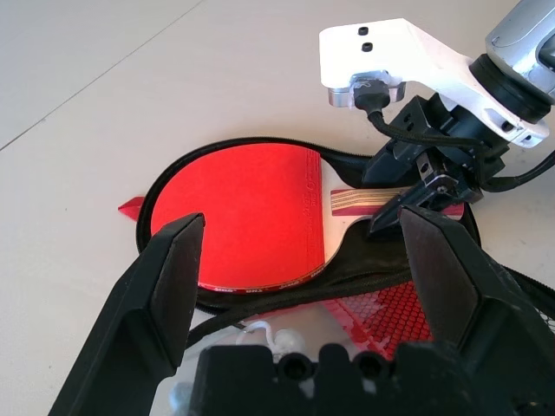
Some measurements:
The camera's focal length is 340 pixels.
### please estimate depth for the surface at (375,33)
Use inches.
7.4

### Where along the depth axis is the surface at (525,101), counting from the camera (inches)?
7.2

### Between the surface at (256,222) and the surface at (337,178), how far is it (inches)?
3.3

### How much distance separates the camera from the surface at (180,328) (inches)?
3.7

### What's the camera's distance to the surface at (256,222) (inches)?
10.8

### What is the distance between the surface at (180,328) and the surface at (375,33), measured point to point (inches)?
7.1

